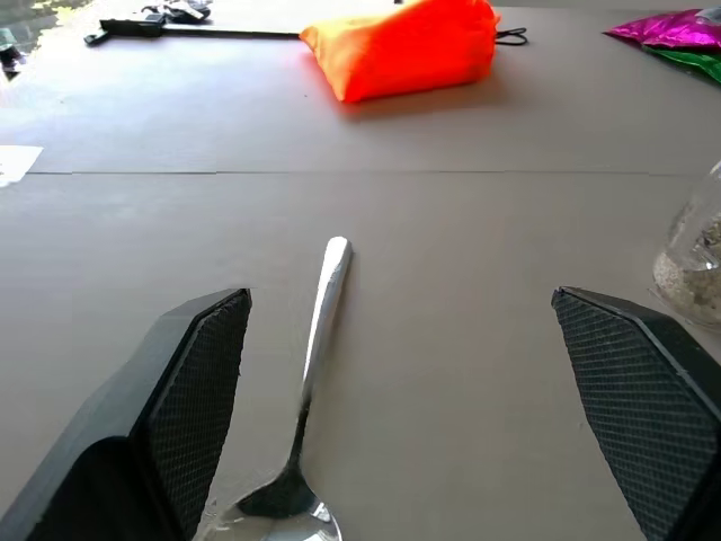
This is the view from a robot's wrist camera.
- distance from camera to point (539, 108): 15.2 in
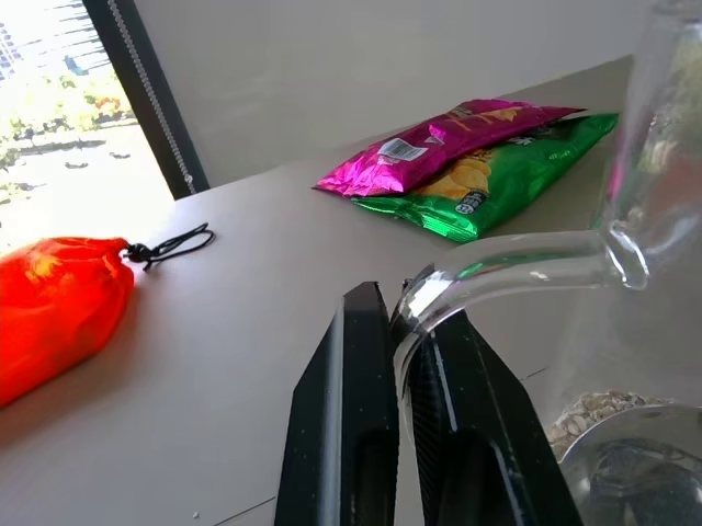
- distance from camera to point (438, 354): 2.7 in
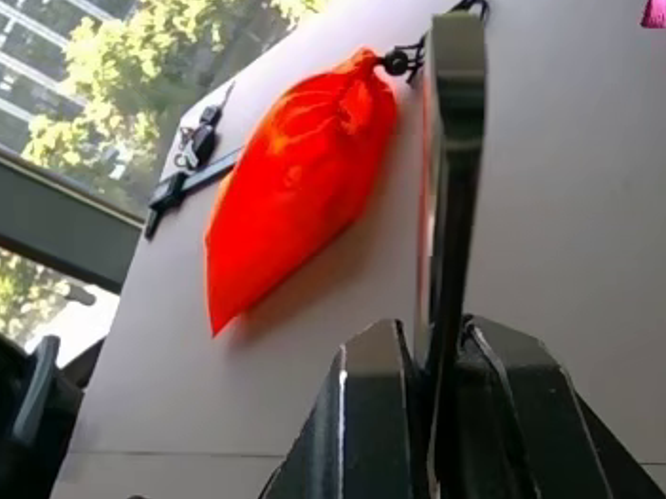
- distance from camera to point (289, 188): 18.5 in
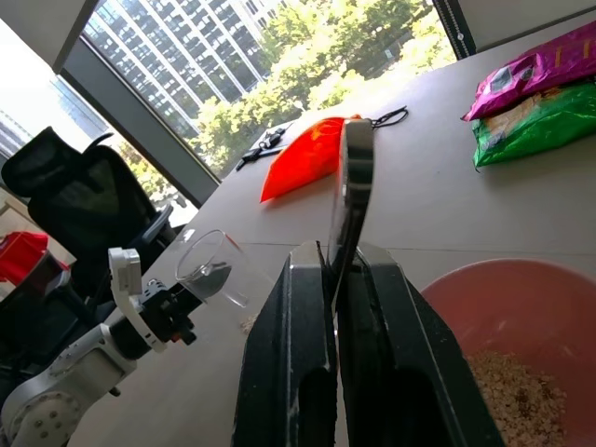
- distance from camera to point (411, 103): 23.6 in
